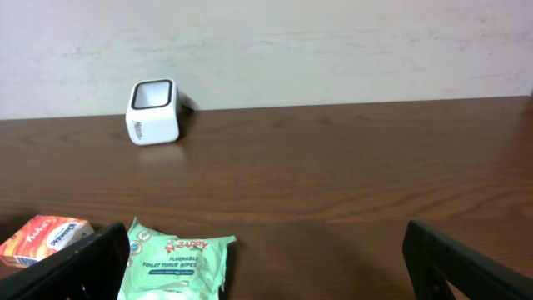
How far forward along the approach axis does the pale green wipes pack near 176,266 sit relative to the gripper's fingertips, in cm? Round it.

10 cm

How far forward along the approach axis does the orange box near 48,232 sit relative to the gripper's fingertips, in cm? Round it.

14 cm

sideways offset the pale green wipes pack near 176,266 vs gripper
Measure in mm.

Left by 79 mm

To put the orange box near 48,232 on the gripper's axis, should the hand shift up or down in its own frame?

Down

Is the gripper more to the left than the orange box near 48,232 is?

No

